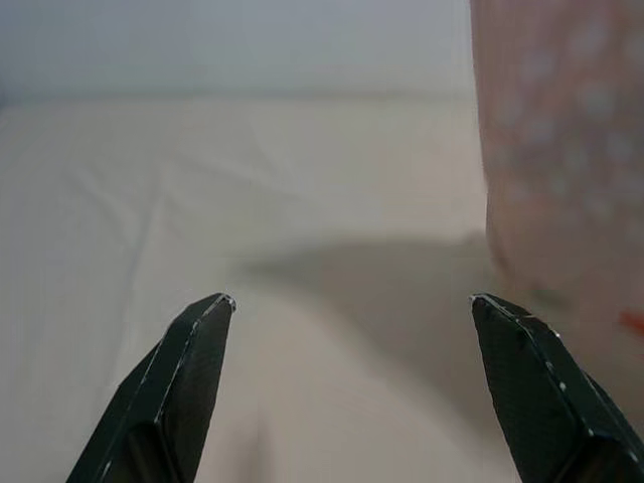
quick q: the point at (x=164, y=93) farther from cam than the point at (x=497, y=321)? Yes
Report the depth value at the point at (x=271, y=433). Give it in cm. 24.9
For the point at (x=114, y=222) and the point at (x=574, y=426), how much farther from the camera is the first (cm)? 38.7
What's the z-distance of the point at (x=122, y=455) from the camera (cm)? 6.3
